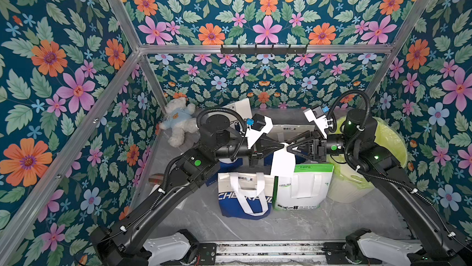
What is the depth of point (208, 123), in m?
0.473
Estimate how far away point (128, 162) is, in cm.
92.2
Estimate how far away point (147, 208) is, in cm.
41.9
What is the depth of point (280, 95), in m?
1.189
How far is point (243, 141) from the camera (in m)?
0.529
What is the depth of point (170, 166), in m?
0.473
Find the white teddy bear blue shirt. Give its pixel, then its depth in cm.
(178, 118), 107.1 cm
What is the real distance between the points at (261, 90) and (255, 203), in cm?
66.2
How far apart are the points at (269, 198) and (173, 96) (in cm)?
82.9
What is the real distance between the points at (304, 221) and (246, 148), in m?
0.506
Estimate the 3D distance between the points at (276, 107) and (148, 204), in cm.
95.6
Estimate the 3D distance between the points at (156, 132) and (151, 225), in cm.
82.8
